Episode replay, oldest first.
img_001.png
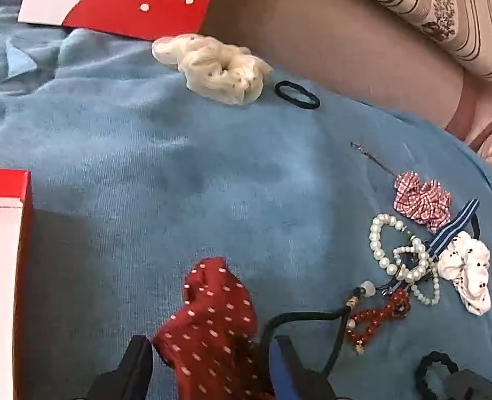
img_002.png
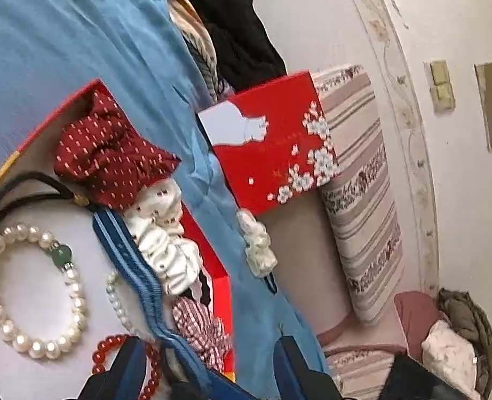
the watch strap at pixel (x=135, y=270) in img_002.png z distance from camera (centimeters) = 19.9
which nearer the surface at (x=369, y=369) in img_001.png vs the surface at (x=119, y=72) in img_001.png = surface at (x=369, y=369) in img_001.png
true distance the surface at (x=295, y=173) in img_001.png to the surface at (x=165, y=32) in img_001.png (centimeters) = 24.1
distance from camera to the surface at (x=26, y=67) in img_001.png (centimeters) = 24.1
